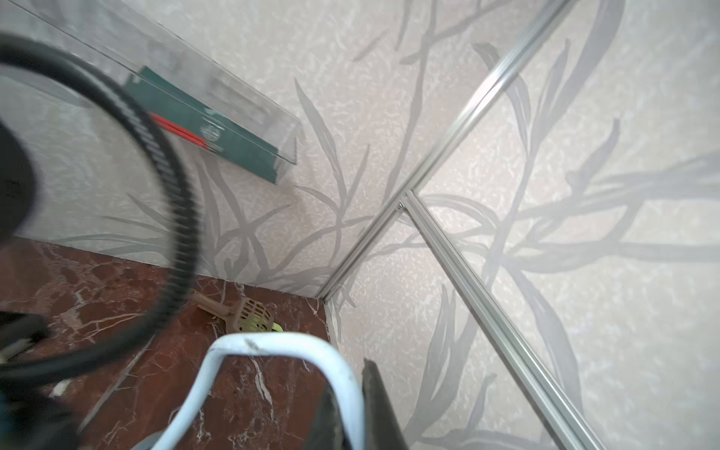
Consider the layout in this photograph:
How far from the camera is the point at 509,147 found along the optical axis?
1.541 feet

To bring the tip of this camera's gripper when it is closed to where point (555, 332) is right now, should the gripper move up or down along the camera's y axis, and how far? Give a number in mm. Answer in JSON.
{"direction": "down", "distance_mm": 85}

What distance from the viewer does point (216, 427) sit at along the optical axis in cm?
41.0

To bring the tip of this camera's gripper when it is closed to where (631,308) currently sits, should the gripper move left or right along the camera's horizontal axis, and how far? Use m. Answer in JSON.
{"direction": "right", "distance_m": 0.334}

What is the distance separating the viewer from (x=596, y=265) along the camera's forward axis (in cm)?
33.6

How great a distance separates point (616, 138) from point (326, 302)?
705mm

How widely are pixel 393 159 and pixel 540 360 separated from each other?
1.407 ft

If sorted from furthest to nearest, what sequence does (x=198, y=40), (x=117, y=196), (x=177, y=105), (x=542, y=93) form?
(x=117, y=196) → (x=542, y=93) → (x=198, y=40) → (x=177, y=105)

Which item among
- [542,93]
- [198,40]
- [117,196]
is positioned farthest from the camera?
[117,196]

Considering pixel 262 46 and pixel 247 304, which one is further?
pixel 247 304

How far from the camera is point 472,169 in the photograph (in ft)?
1.704

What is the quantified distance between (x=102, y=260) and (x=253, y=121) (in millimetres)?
381

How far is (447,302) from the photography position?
1.585 feet

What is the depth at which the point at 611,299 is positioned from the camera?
0.316m

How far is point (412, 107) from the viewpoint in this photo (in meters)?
0.523

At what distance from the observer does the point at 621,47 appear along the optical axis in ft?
1.240

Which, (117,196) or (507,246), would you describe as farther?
(117,196)

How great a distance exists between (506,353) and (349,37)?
0.517 m

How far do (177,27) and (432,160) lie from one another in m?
0.506

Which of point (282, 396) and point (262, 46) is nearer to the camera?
point (262, 46)

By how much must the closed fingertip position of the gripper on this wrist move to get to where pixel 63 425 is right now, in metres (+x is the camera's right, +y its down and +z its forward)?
(-0.115, 0.023, 0.005)

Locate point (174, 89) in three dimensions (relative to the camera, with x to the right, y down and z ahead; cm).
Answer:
(-27.6, -20.0, 39.4)

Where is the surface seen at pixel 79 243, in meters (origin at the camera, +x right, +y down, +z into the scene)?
(-0.550, 0.032, 0.508)

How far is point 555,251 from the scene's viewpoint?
14.71 inches

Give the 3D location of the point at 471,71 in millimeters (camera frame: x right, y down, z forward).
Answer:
(241, -292, 507)

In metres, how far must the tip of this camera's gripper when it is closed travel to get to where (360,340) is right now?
0.581

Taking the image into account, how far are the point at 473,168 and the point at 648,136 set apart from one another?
23.3 centimetres
